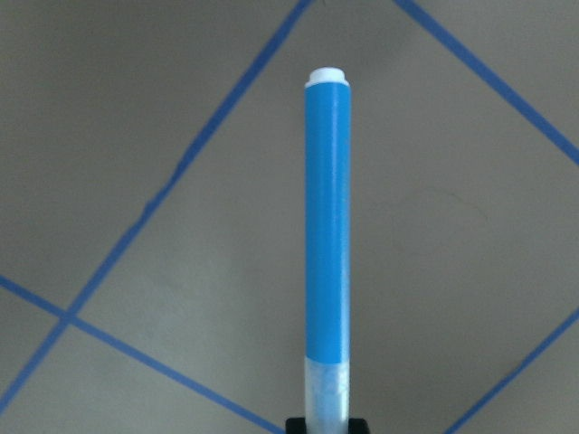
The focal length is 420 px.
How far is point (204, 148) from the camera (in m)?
0.350
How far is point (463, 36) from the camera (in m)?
0.335
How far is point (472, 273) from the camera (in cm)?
40.6
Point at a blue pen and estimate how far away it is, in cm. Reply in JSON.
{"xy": [327, 88], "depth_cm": 12.7}
